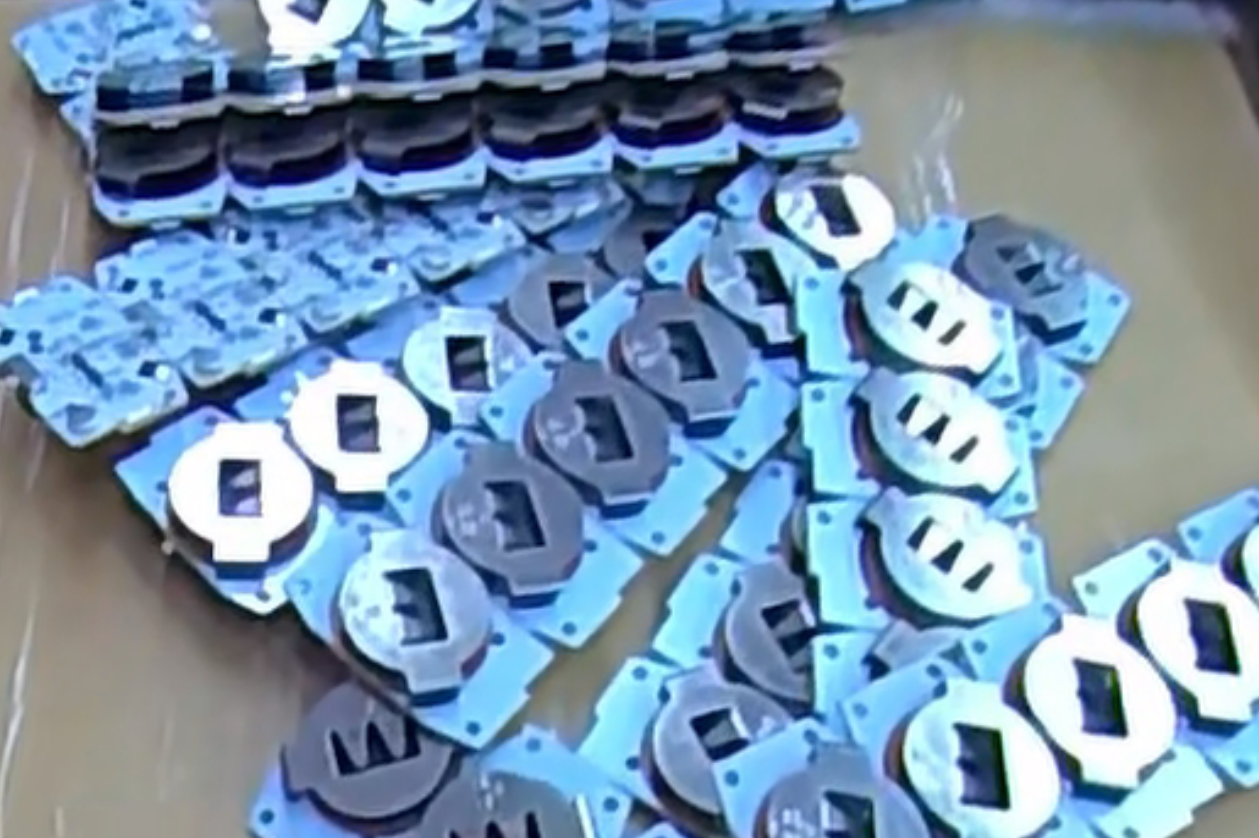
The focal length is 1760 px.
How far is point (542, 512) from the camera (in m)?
0.215
